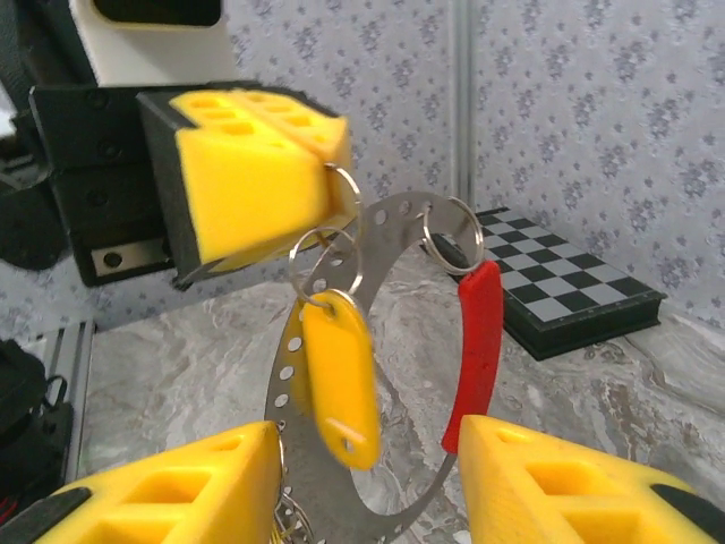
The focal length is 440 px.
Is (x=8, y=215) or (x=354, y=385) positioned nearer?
(x=354, y=385)

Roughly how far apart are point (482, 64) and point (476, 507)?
2.821 feet

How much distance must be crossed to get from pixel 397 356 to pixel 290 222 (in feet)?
1.516

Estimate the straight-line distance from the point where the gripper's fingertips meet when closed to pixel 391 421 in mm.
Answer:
386

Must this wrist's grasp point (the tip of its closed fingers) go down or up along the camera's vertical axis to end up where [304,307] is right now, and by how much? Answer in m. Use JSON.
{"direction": "up", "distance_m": 0.027}

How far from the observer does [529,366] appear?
51.1 centimetres

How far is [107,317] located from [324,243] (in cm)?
73.1

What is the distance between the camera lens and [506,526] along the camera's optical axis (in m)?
0.065

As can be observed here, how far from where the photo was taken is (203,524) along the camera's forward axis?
5.7 cm

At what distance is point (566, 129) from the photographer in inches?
26.91

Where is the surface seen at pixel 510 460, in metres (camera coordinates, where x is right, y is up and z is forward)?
(0.023, -0.030, 0.070)

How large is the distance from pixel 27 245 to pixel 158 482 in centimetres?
22.2

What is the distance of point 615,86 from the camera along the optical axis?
59.5 cm

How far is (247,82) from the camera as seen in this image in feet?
0.535

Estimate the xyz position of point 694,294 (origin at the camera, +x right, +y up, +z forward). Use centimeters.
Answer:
(43.5, -2.8, 57.5)

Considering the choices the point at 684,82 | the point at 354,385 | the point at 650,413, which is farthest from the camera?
the point at 684,82

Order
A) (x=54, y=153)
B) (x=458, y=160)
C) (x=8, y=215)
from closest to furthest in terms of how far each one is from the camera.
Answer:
(x=54, y=153)
(x=8, y=215)
(x=458, y=160)

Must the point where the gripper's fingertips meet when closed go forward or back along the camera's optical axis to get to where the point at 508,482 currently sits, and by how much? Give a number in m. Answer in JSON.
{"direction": "back", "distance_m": 0.029}

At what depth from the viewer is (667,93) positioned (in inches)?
21.28

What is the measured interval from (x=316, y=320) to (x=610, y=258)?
694 millimetres

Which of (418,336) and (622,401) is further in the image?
(418,336)

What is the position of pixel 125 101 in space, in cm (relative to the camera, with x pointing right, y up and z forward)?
(-7.8, 5.6, 14.3)

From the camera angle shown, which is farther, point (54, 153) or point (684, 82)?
point (684, 82)

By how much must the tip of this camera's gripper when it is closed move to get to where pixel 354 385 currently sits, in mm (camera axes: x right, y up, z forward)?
(-3, 10, 6)

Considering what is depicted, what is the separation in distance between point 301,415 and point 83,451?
475 mm

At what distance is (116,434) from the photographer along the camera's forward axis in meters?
0.480

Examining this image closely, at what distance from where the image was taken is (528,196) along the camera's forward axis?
795 mm
